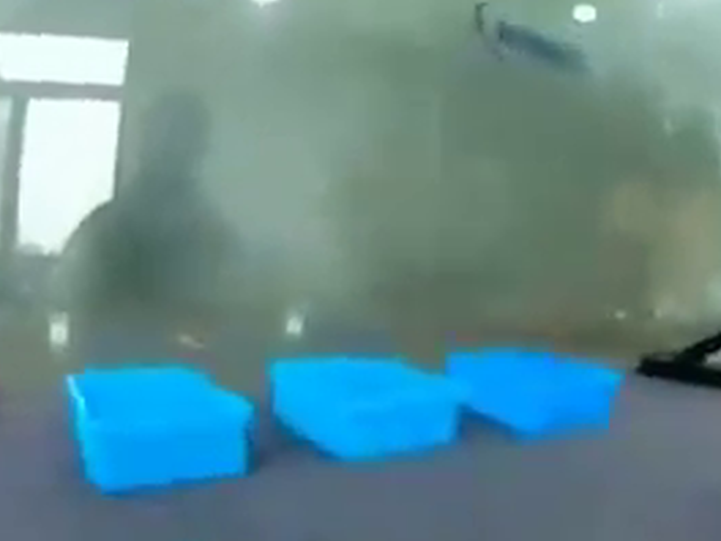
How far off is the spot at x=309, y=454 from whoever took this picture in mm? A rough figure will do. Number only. 446
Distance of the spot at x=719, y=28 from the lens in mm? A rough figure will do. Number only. 1157
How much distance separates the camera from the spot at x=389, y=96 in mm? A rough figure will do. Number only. 762
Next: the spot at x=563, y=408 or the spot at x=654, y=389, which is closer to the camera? spot at x=563, y=408
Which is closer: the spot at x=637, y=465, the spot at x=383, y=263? spot at x=637, y=465
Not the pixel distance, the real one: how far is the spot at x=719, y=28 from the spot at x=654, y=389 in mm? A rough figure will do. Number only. 1035
